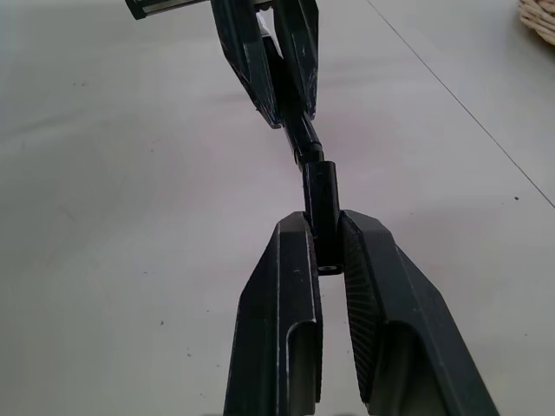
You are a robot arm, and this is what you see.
Of the spot at pixel <369, 262> and the cap at <320, 203>, the lower depth value goes to the spot at pixel <369, 262>.
Relative to the camera, the spot at pixel <421, 286> sits at a depth of 65 millimetres.
For the spot at pixel <466, 102> versus the spot at pixel <68, 208>, the deeper object is the spot at pixel <466, 102>.
